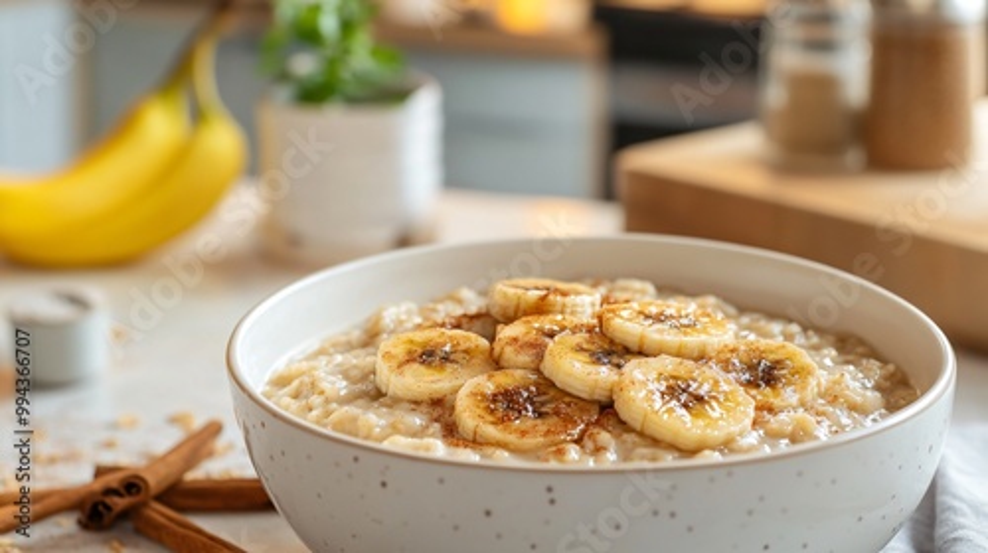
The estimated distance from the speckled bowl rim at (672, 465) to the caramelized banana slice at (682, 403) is 3.8 cm.
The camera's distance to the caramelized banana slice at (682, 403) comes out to 50.1 cm.
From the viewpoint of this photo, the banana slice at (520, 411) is 50.6 cm away.
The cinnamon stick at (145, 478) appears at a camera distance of 57.5 cm.
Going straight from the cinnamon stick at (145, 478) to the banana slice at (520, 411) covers 12.1 cm.
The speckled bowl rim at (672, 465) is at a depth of 46.5 cm.
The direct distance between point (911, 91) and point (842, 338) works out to 21.2 cm.
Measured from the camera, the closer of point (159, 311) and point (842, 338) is point (842, 338).
